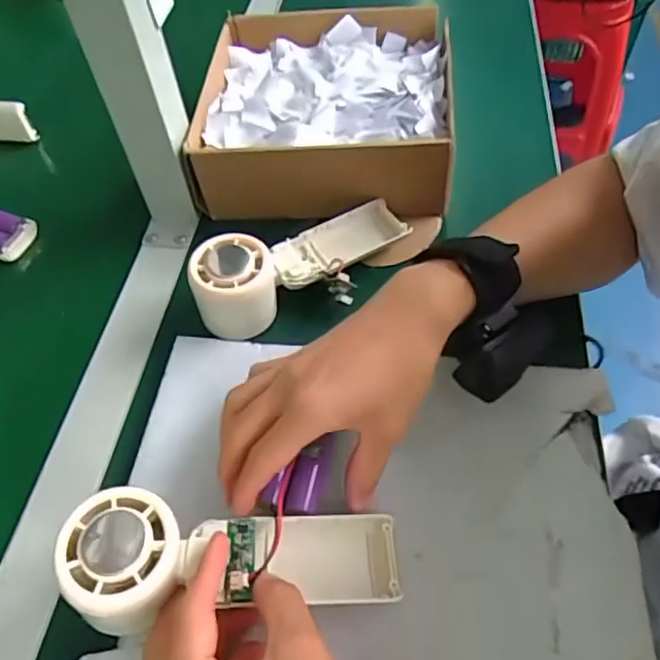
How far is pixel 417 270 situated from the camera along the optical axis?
342mm

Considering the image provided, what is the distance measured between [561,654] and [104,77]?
42.8cm

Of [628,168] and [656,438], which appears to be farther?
[656,438]

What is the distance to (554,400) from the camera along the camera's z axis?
366 millimetres

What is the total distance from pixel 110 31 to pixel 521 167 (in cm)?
96.0

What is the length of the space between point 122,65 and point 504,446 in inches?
13.43

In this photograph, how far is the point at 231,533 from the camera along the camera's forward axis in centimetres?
30.4

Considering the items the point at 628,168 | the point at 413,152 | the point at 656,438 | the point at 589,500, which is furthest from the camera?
the point at 656,438

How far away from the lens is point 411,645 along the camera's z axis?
298 millimetres

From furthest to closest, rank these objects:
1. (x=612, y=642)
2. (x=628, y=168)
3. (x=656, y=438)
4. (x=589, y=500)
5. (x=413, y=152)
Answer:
(x=656, y=438) → (x=413, y=152) → (x=628, y=168) → (x=589, y=500) → (x=612, y=642)

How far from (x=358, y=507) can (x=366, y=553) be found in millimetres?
23

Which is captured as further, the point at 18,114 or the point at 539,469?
the point at 18,114

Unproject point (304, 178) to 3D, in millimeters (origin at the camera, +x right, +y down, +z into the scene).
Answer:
(-20, -118, 442)

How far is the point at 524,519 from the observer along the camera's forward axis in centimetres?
32.5

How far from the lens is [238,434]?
1.040 ft

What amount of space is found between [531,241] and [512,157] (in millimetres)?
837

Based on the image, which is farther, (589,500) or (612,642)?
(589,500)

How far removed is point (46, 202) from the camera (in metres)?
0.631

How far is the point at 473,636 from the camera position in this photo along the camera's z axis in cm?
29.8

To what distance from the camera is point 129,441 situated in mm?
362

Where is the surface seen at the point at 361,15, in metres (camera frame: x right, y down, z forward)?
(0.029, -0.294, 0.529)

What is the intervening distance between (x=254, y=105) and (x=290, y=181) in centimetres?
7.7

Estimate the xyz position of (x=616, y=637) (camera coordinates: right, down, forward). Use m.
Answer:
(0.138, 0.147, 0.293)
